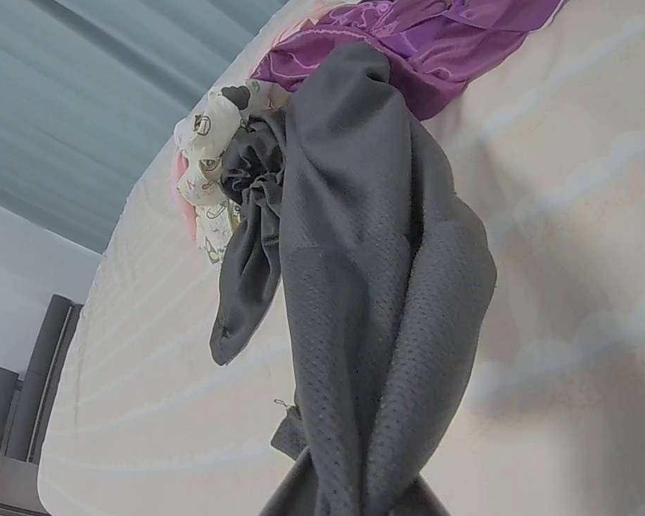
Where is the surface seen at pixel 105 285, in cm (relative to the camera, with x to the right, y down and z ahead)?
(-73.6, 9.3, 112.8)

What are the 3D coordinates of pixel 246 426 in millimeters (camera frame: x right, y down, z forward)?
(-62, 137, 277)

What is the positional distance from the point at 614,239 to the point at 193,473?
1.223ft

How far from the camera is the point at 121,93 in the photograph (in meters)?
1.636

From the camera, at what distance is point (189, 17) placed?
4.426ft

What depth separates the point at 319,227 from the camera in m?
0.135

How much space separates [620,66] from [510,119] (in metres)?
0.077

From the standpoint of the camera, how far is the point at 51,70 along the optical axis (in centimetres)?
148.5

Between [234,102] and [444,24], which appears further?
[234,102]

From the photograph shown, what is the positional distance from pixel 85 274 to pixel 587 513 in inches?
125.76

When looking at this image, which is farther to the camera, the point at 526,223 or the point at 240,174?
the point at 240,174

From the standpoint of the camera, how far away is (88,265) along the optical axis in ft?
8.666

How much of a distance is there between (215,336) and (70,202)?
261.9 cm

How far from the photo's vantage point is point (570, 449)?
115 mm

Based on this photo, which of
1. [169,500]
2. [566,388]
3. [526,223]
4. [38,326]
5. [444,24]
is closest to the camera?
[566,388]

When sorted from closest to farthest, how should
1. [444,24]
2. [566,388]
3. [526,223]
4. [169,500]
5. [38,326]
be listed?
[566,388] → [526,223] → [444,24] → [169,500] → [38,326]

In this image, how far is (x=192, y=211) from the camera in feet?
1.619

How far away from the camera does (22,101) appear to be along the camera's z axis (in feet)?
5.273

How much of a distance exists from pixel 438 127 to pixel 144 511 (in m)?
0.500

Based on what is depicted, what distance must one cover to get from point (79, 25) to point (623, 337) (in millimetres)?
2058

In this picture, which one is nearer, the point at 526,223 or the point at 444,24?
the point at 526,223

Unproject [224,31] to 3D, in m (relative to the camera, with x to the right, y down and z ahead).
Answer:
(-0.441, -0.991, 1.417)

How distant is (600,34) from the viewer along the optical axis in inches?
6.78
